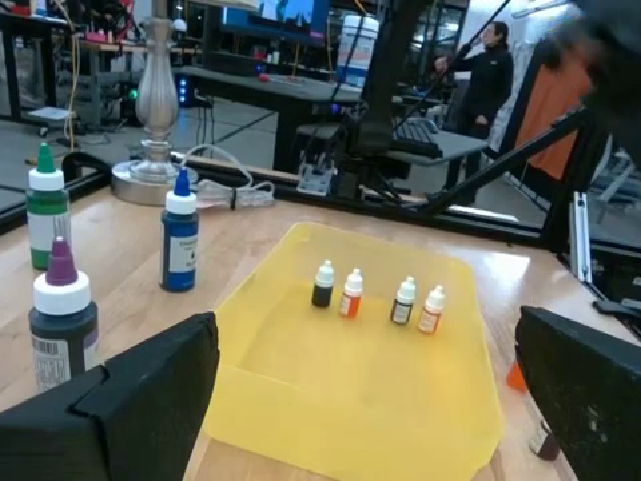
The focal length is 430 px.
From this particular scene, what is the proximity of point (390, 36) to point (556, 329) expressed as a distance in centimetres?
61.9

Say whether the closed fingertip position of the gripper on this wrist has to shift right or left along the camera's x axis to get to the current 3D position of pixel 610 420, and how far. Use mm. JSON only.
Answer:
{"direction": "right", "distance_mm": 40}

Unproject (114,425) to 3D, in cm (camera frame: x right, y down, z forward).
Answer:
(-3.0, 2.7, 6.3)

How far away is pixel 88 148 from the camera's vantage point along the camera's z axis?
3.412 meters

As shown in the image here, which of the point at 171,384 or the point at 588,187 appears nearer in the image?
the point at 171,384

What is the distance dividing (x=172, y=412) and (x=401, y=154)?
926 mm

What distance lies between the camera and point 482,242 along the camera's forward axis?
0.709 metres

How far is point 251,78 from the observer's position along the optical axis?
4.049ft

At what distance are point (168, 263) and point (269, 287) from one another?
0.318 feet

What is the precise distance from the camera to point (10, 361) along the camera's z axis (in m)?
0.304

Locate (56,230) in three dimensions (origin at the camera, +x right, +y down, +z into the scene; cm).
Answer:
(-24.7, -0.9, 40.4)

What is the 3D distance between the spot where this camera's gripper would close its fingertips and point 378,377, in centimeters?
26.6

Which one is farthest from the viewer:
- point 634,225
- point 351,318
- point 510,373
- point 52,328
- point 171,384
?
point 634,225

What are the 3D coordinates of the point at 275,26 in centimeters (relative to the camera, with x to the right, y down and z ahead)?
(-13.7, -65.3, 132.1)

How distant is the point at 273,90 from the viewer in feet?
3.752

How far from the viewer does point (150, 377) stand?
0.073 m

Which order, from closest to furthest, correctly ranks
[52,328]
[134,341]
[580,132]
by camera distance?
[52,328]
[134,341]
[580,132]

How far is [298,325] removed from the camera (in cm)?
40.6

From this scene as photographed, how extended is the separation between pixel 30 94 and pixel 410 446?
473.9cm

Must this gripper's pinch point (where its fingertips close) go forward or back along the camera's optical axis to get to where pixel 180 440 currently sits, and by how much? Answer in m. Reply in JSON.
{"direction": "back", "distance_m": 0.025}

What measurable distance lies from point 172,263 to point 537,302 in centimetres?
43.4

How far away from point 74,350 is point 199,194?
0.418 metres

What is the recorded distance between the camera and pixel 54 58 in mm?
3623

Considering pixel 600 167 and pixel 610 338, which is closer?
pixel 610 338

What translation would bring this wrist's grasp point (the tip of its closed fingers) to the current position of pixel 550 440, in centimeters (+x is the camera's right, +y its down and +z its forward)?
(15.1, 12.0, 19.0)

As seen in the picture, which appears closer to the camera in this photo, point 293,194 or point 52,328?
point 52,328

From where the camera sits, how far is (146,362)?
0.251 ft
